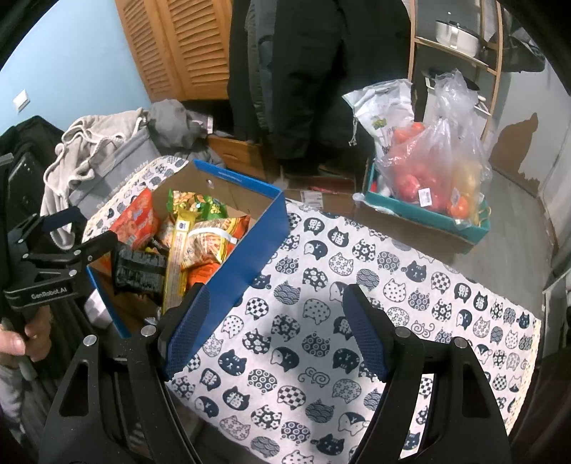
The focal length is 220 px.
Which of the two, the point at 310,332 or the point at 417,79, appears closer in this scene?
the point at 310,332

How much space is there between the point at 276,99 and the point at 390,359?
0.583 metres

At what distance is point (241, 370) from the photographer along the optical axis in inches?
10.45

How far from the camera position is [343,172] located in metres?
0.817

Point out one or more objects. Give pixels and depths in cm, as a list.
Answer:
- cat-print tablecloth (321, 291): 32.9 cm

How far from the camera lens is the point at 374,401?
0.738ft

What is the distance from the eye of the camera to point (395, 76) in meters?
0.421

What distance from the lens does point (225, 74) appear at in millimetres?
635

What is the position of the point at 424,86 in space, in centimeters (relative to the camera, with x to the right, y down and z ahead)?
(44.3, -43.1, 43.7)

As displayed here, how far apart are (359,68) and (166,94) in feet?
3.102

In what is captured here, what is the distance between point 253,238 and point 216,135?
0.878m

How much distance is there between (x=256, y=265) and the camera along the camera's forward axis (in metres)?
0.344

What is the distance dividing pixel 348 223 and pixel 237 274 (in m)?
0.213

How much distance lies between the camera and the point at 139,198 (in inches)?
12.38

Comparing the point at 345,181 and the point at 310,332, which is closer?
the point at 310,332

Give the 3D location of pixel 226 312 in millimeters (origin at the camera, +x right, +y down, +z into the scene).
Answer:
(-79, 127, 322)

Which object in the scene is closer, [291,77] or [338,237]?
[338,237]

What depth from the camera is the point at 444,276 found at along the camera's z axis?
29.2 cm
